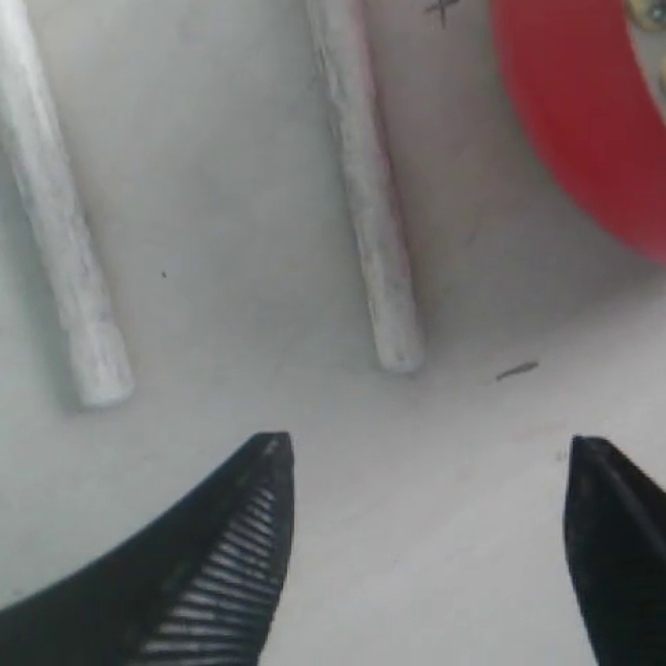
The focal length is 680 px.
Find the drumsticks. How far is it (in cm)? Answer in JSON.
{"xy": [372, 194], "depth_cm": 19.2}
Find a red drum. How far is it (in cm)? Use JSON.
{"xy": [588, 153], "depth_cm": 13.3}
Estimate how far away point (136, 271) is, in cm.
18.9
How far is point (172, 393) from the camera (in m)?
0.197
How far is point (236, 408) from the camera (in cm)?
20.0
